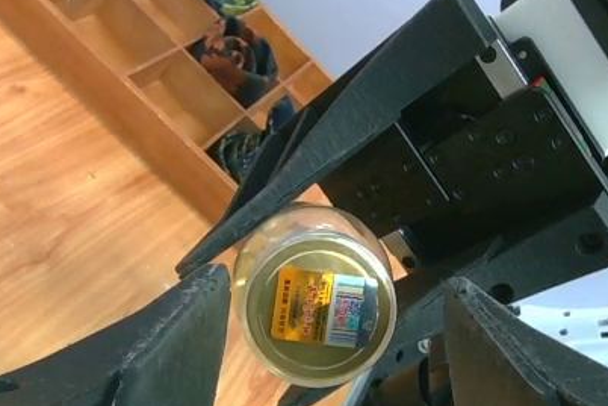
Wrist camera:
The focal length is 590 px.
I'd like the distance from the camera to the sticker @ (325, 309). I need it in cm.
~14.8 centimeters

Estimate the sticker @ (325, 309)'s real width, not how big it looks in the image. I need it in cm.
~2.5 centimeters

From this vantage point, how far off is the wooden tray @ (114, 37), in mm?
~545 millimeters

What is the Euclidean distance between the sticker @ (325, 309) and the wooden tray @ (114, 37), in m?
~0.484 meters

